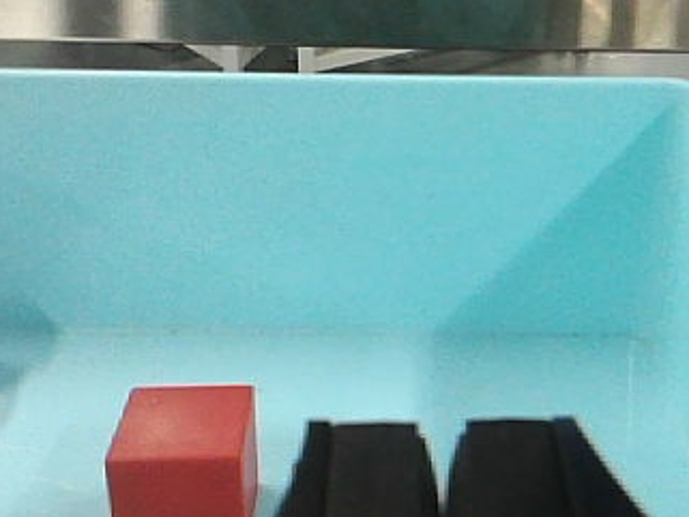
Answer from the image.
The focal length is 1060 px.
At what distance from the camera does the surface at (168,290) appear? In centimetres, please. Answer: 39.8 centimetres
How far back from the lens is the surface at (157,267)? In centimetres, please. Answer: 39.4 centimetres
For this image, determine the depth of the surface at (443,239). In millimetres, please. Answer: 382 millimetres
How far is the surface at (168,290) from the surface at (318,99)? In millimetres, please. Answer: 93 millimetres
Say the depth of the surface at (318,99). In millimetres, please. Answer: 363 millimetres
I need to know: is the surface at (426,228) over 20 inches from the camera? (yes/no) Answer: no
